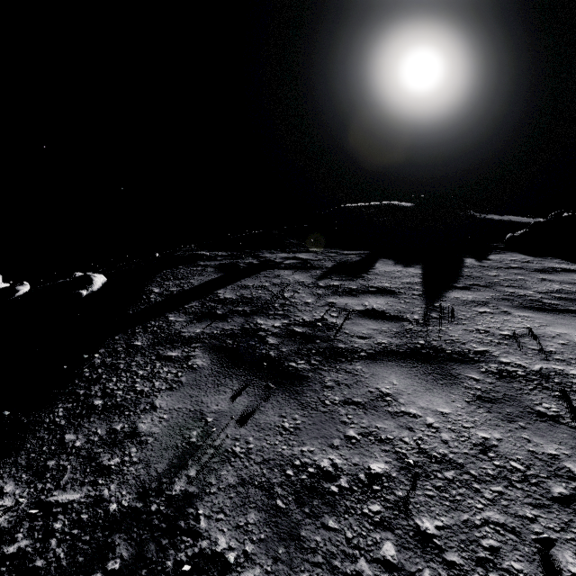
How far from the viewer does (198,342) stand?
3439mm

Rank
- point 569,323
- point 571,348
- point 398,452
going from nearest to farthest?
point 398,452 → point 571,348 → point 569,323

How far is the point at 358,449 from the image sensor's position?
1.78 metres

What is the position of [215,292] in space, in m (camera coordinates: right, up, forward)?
(-1.32, -0.09, 5.23)

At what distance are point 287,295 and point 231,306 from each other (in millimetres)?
970

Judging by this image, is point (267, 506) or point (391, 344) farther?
point (391, 344)

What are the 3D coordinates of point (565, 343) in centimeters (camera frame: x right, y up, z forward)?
(278, -55, 288)

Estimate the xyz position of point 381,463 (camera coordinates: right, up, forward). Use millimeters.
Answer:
(542, -1018, 1675)

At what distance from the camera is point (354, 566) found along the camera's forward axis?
120cm

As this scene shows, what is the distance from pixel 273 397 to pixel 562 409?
208cm

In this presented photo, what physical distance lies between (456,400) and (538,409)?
515mm

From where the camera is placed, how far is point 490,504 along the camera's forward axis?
4.61 feet

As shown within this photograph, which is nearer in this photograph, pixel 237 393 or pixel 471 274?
pixel 237 393

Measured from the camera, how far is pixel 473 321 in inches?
143

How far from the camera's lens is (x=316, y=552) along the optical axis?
1263mm

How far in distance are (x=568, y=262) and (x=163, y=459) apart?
8.76 metres

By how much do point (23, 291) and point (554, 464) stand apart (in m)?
9.61

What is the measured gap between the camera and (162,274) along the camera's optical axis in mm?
6789

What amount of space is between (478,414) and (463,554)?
103 cm

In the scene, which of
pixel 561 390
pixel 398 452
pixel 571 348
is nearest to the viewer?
pixel 398 452

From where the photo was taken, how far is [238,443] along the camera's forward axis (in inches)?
74.3

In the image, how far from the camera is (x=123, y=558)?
4.30 feet

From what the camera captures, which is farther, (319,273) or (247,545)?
(319,273)
